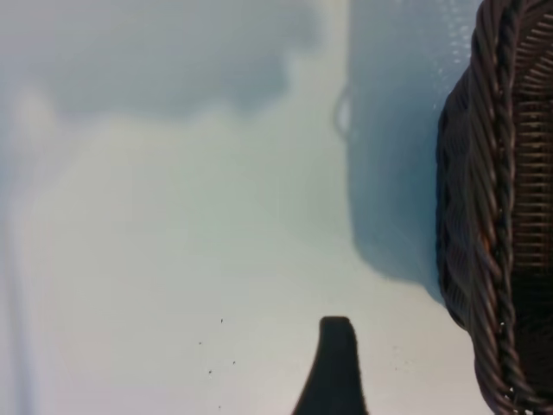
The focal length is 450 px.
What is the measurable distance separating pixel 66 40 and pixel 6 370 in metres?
0.16

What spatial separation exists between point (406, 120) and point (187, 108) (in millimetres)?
113

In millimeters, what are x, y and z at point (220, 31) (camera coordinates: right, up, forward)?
(-31, 82, 224)

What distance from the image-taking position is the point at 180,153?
0.23 metres

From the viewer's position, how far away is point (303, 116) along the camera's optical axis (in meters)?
0.23

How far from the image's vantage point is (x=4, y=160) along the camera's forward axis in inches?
8.55

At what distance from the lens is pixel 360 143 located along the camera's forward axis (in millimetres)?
233

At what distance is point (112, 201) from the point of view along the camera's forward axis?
223 millimetres

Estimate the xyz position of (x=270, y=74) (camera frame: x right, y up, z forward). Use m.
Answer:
(-0.006, 0.061, 0.227)

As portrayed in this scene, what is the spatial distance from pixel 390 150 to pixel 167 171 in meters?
0.12

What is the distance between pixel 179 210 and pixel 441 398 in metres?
0.17

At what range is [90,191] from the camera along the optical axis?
8.72 inches

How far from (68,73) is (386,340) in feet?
0.69

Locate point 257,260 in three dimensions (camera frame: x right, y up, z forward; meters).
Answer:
(-0.012, -0.034, 0.231)

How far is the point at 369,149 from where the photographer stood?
0.23 m

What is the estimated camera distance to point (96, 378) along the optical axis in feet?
0.74

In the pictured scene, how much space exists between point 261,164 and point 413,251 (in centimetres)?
9.4

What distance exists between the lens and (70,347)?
224mm
